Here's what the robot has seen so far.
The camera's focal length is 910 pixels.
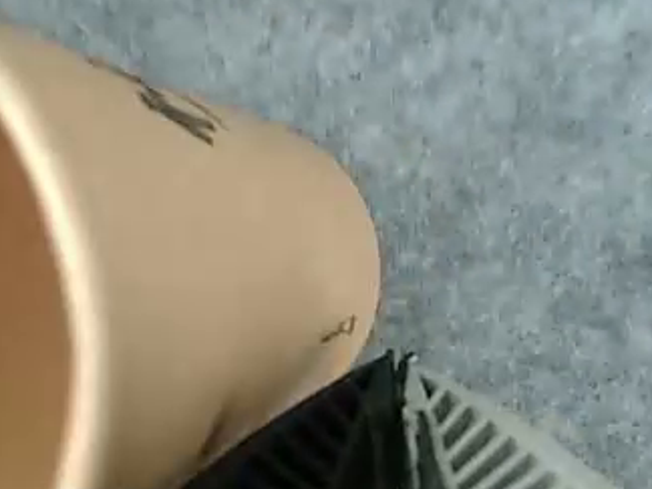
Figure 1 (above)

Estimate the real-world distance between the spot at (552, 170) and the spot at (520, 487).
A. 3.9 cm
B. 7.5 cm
B.
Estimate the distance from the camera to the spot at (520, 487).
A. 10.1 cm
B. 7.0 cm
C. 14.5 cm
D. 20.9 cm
A.
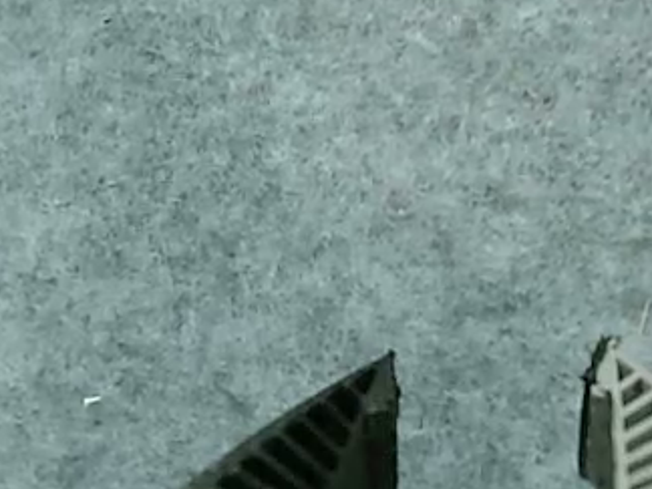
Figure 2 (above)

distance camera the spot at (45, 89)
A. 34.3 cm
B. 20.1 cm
B.
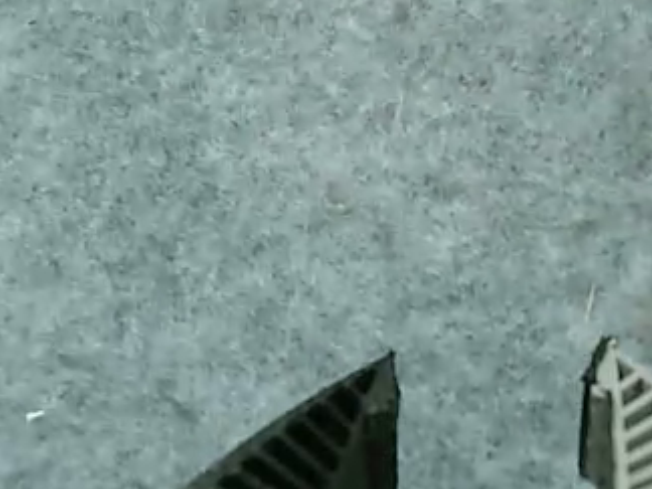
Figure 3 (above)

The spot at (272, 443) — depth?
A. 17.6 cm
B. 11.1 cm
B.
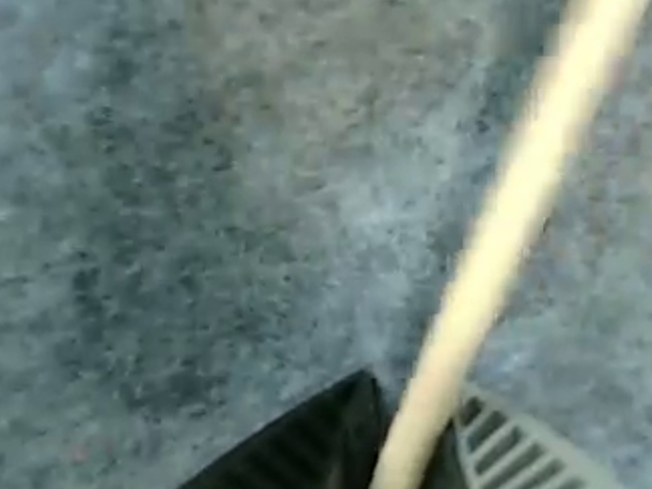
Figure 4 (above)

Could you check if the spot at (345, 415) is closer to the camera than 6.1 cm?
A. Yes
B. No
B.
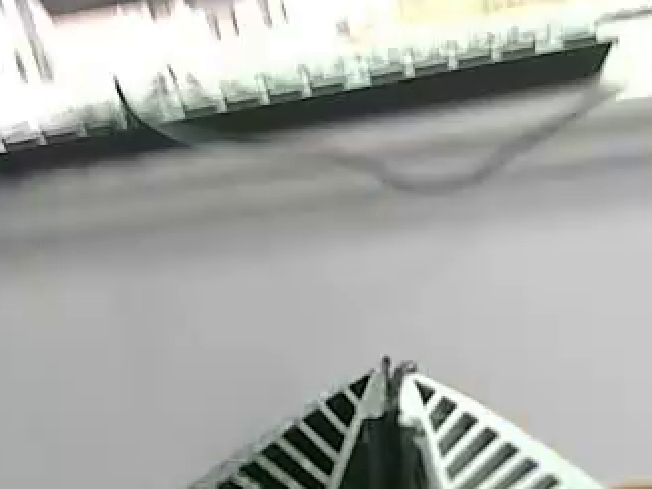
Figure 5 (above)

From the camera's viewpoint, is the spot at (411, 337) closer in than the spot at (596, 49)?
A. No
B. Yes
A.
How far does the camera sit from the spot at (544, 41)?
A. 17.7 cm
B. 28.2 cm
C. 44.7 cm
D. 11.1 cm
C.
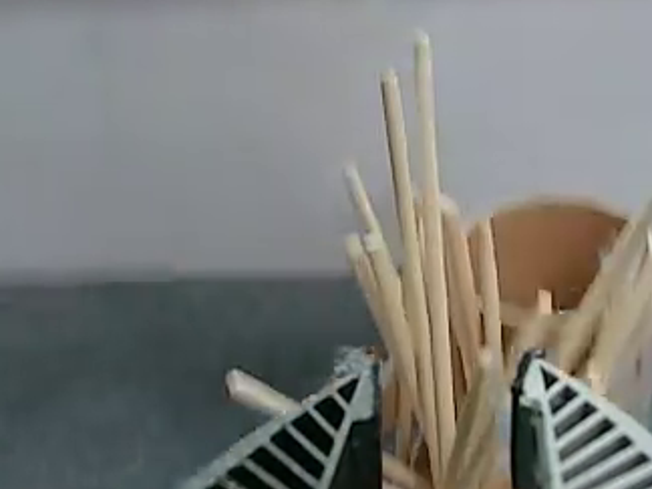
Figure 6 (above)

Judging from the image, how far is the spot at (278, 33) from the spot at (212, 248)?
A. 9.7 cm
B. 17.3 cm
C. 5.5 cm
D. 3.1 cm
B.
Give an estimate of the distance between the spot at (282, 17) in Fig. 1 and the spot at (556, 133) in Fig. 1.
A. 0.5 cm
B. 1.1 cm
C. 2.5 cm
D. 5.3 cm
D.
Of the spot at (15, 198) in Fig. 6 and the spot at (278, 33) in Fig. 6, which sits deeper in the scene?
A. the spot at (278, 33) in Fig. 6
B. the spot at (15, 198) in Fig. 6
B.
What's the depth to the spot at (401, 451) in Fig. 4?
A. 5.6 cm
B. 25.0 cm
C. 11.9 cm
C.
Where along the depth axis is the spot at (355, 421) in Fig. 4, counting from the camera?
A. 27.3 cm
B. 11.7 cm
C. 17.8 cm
B.
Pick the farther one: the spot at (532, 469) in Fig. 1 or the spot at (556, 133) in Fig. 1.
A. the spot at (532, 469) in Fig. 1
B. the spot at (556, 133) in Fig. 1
B.
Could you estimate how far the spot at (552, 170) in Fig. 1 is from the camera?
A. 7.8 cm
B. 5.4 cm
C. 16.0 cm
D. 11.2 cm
C.
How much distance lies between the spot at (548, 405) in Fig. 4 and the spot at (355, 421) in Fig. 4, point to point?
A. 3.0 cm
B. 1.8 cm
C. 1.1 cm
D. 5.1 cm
A.
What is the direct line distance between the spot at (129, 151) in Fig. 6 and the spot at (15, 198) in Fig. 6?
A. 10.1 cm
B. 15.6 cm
A.
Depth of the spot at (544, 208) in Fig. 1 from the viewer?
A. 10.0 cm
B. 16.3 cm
B.
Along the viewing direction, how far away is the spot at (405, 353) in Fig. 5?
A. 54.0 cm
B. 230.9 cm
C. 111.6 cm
A.
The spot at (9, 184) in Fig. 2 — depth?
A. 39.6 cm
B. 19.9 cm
B.
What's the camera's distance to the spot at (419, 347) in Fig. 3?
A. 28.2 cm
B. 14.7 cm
B.
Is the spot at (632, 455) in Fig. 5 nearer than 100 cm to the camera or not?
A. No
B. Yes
B.
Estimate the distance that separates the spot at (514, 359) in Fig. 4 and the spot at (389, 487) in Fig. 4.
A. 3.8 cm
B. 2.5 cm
B.
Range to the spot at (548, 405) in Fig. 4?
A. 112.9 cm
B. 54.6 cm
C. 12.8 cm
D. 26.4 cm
C.
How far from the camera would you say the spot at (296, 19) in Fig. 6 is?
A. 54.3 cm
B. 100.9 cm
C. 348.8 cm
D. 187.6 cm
A.
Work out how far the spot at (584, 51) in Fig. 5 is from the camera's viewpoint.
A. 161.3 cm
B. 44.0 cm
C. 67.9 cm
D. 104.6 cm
B.
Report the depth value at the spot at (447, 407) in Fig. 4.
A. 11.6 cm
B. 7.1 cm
A.
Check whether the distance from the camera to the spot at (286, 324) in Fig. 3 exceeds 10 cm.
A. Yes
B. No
A.
